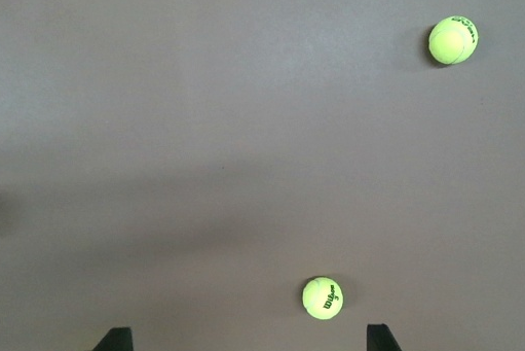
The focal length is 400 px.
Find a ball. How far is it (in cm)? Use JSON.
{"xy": [453, 36], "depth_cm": 55.9}
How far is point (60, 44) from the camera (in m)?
0.609
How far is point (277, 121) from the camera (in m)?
0.639
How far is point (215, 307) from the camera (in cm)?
71.2
